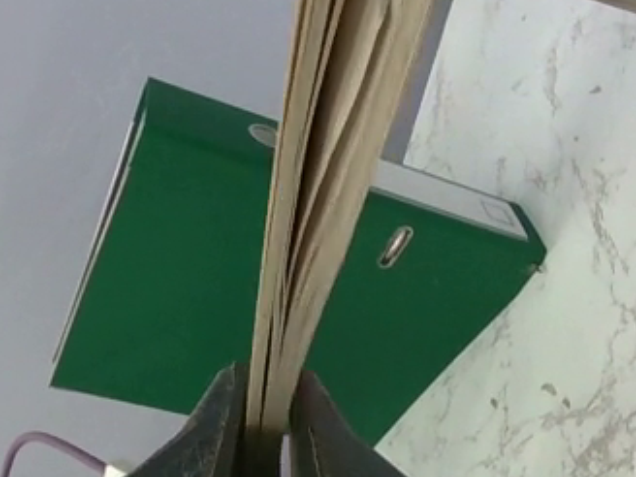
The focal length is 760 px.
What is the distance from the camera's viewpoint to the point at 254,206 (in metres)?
0.517

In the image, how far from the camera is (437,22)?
895 mm

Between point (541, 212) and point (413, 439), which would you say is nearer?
point (541, 212)

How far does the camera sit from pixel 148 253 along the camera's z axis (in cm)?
53.5

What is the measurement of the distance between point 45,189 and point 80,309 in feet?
0.855

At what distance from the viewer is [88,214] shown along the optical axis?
80.0 cm

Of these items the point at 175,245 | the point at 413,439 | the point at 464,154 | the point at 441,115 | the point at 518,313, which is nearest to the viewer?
the point at 175,245

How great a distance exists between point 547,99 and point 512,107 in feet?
0.161

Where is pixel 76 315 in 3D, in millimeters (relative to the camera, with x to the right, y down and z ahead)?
(-185, 59, 571)

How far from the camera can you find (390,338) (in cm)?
62.5

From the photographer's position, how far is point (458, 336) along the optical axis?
2.077ft

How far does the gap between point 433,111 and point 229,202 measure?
0.375 metres

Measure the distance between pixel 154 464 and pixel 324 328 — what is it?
1.698 ft

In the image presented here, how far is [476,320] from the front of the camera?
0.621m

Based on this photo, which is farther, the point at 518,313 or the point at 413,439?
the point at 413,439

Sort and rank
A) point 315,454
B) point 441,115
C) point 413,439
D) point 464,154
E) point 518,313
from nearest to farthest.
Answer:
point 315,454 < point 518,313 < point 413,439 < point 464,154 < point 441,115

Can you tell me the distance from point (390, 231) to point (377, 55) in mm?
453

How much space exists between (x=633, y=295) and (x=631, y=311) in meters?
0.010

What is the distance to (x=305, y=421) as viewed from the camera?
0.374ft

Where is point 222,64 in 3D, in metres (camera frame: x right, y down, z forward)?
(-0.104, -0.187, 0.827)

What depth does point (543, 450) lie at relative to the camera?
0.527 m

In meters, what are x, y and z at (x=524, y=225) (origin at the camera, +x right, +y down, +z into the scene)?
(0.161, -0.009, 0.602)
